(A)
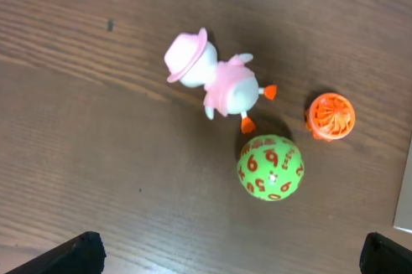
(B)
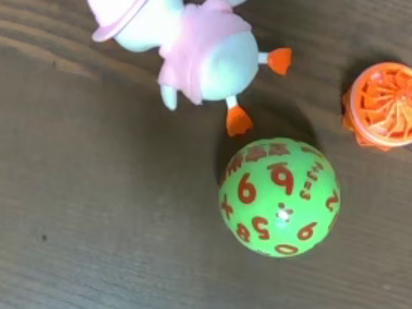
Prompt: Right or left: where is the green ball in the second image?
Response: Right.

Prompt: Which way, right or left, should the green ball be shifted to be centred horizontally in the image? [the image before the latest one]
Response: Left.

